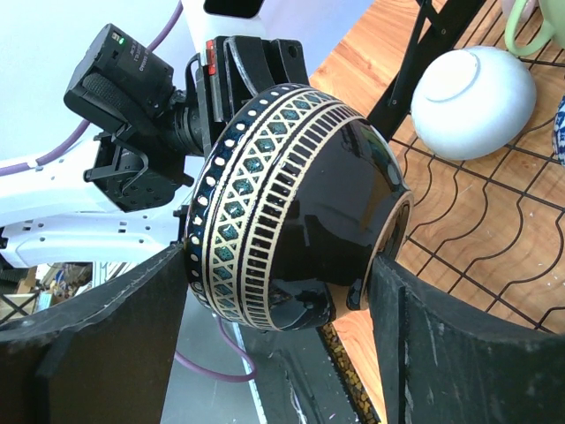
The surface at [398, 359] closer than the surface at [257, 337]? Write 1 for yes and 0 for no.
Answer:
1
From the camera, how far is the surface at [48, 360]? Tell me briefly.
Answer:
Somewhere near 66 millimeters.
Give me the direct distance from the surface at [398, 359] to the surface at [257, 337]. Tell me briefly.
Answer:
~453 millimeters
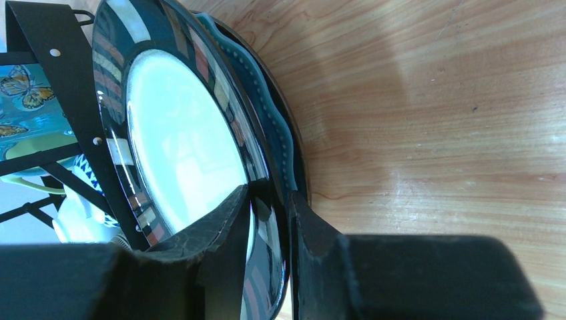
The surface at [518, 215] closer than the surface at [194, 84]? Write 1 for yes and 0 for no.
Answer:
1
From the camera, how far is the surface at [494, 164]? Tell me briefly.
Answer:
Somewhere near 124 millimeters.
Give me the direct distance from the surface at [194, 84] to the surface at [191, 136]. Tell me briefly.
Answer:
~43 millimeters
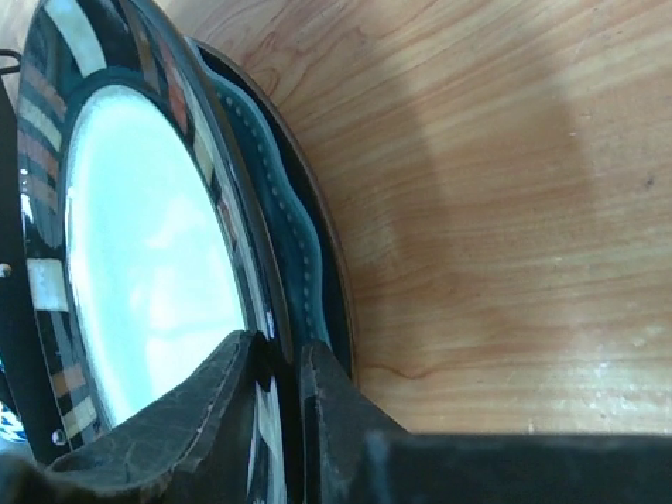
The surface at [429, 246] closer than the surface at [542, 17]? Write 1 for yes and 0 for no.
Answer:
0
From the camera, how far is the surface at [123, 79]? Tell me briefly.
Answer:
Somewhere near 201 millimeters.
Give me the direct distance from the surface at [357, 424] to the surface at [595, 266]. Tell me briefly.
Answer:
~93 millimeters
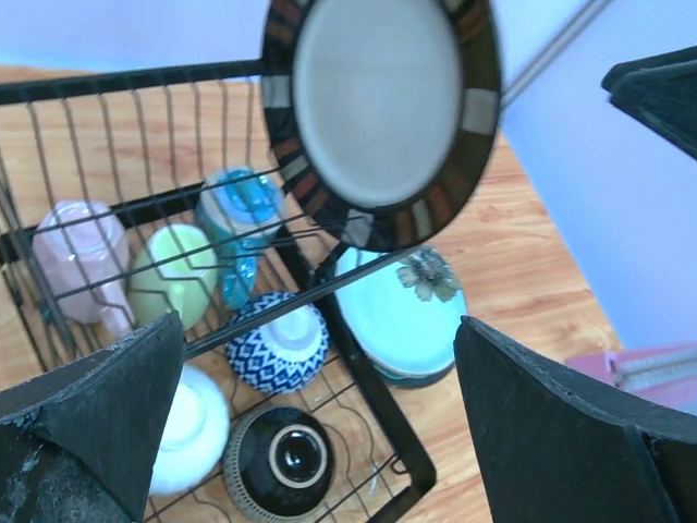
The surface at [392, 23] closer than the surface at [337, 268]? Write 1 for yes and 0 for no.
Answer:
1
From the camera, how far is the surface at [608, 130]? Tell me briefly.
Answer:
Somewhere near 879 millimeters.
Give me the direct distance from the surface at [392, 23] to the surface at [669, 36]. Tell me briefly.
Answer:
~720 millimeters
